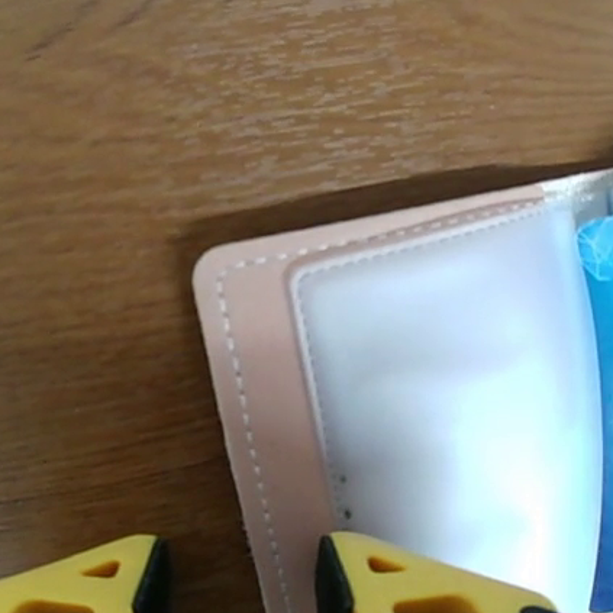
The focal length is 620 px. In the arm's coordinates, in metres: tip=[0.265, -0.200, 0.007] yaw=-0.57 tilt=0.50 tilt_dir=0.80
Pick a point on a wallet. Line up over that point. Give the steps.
Wallet: pixel (405, 367)
Where the gripper would land: (267, 548)
Error right in the picture ~ 0.021 m
Error up in the picture ~ 0.030 m
Picture right, in the arm's axes = (cos(yaw), sin(yaw)) = (cos(-0.57), sin(-0.57)) = (0.842, -0.540)
Picture up, in the arm's axes = (-sin(yaw), cos(yaw)) = (0.540, 0.842)
Move = error right * picture right + error up * picture up = 0.021 * (0.842, -0.540) + 0.030 * (0.540, 0.842) = (0.034, 0.014) m
Target = tip + move = (0.265, -0.200) + (0.034, 0.014) = (0.299, -0.186) m
Length of the move = sqrt(0.034**2 + 0.014**2) = 0.037 m
Already lined up (within 0.02 m)? 0.037 >= 0.02, so no
